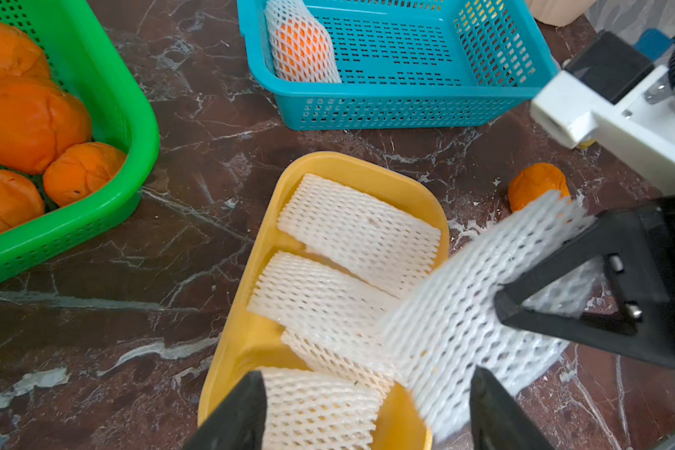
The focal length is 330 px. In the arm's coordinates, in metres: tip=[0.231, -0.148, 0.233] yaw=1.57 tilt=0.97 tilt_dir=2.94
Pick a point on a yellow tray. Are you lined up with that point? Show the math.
Yellow tray: at (252, 347)
Going straight down, the gripper lands at: (300, 384)
Gap right in the picture ≈ -0.038 m
Gap up in the picture ≈ 0.026 m
Picture right, in the arm's axes = (cos(yaw), sin(yaw)) = (cos(1.57), sin(1.57)) = (0.001, 1.000)
Picture up, in the arm's axes = (-sin(yaw), cos(yaw)) = (-1.000, 0.001)
Move = gap right * picture right + gap up * picture up = -0.038 * (0.001, 1.000) + 0.026 * (-1.000, 0.001) = (-0.026, -0.038) m
Goal = tip + move = (0.231, -0.148) + (-0.026, -0.038) = (0.205, -0.186) m
Length of the move = sqrt((-0.026)^2 + (-0.038)^2) = 0.046 m
Lined up (within 0.02 m)? 0.046 >= 0.02, so no
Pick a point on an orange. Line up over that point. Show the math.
Orange: at (19, 118)
Going straight down, the gripper lands at: (300, 384)
Gap right in the picture ≈ -0.220 m
Gap up in the picture ≈ 0.164 m
Picture right, in the arm's axes = (cos(yaw), sin(yaw)) = (cos(1.57), sin(1.57)) = (0.001, 1.000)
Picture up, in the arm's axes = (-sin(yaw), cos(yaw)) = (-1.000, 0.001)
Move = gap right * picture right + gap up * picture up = -0.220 * (0.001, 1.000) + 0.164 * (-1.000, 0.001) = (-0.164, -0.220) m
Goal = tip + move = (0.231, -0.148) + (-0.164, -0.220) = (0.067, -0.368) m
Length of the move = sqrt((-0.164)^2 + (-0.220)^2) = 0.274 m
Lined up to begin with (within 0.02 m)? 0.274 >= 0.02, so no
